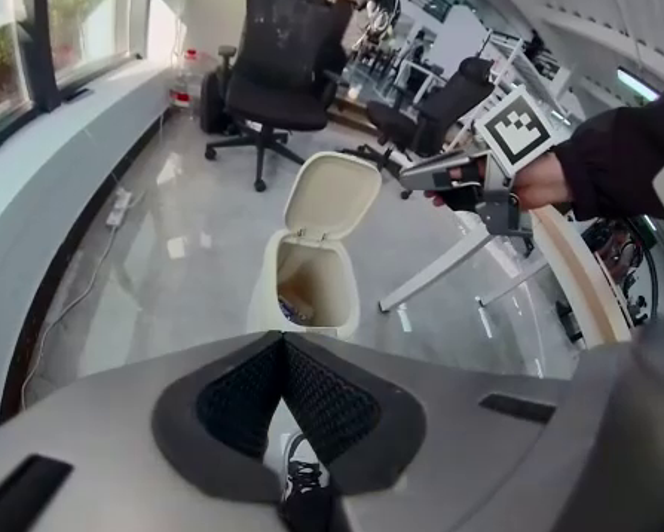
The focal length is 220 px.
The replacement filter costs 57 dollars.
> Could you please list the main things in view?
Open bin, office chairs, table, windows, gripper, hand, shoe
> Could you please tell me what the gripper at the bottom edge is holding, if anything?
Nothing, it appears empty
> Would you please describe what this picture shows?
An open cream-coloured bin stands on a shiny grey floor in an office or workshop, with black office chairs behind it and a hand holding a device with a black-and-white marker on the right.
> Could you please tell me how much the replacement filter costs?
57 dollars
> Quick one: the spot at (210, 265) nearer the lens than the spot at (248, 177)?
yep
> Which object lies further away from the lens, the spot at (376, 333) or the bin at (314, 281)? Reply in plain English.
The spot at (376, 333) is further.
